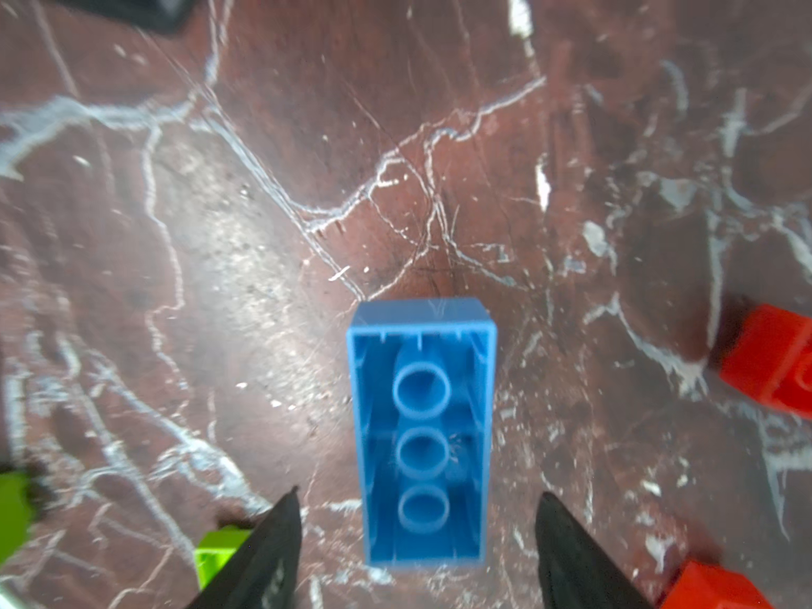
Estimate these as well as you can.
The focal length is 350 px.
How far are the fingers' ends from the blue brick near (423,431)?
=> 1.0 in.
